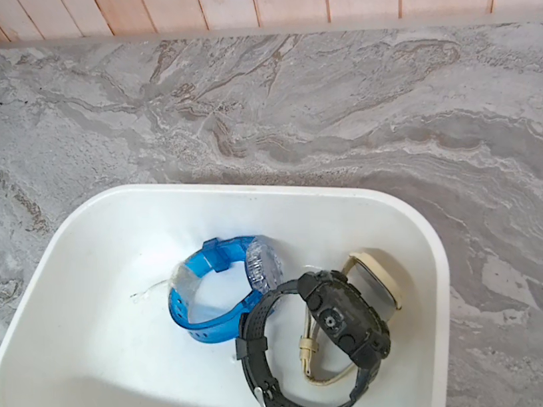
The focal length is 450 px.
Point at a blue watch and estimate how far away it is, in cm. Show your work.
Location: (215, 256)
Edges: (184, 329), (259, 237)
Size in the image = sqrt((259 - 184)^2 + (329 - 237)^2) = 119 px
True size: about 8.2 cm
Distance from the camera = focal length * true size / size in the image = 450 * 8.2 / 119 = 31.0 cm
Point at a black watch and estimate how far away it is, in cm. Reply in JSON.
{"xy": [353, 325], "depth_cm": 22.1}
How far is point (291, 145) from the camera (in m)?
0.37
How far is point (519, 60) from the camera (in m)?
0.34
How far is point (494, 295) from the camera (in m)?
0.27
